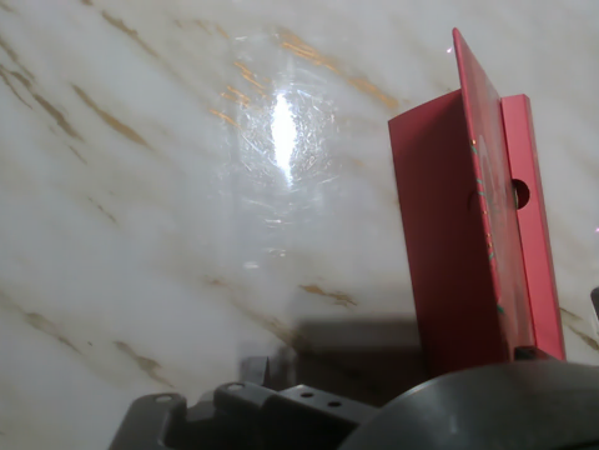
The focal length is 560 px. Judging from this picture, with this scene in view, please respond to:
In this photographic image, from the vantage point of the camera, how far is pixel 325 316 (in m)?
0.428

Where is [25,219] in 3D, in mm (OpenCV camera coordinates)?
(-207, -4, 424)

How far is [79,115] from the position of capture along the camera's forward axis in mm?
423

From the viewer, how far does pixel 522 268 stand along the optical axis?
14.56 inches

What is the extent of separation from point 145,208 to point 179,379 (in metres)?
0.132

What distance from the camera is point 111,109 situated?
0.423 metres

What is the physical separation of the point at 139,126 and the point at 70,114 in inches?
2.05

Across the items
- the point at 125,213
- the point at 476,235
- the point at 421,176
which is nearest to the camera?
the point at 476,235

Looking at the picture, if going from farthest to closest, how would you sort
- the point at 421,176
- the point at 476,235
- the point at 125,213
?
the point at 125,213 > the point at 421,176 > the point at 476,235

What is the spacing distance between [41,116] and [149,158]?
86 millimetres

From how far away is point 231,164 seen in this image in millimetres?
425

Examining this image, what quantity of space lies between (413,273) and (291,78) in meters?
0.173

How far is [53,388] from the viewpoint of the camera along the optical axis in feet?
1.399

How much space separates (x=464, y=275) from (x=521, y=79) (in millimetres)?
160

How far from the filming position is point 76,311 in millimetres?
426

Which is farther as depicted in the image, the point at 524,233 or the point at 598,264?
the point at 598,264

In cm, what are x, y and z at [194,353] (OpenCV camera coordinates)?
(-8.0, 9.7, 42.7)

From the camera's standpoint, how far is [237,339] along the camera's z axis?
16.81 inches

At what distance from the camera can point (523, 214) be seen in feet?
1.314

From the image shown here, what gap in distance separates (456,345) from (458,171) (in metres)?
0.123

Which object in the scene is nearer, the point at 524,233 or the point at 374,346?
the point at 524,233

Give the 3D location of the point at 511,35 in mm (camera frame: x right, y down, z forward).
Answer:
(158, -141, 427)
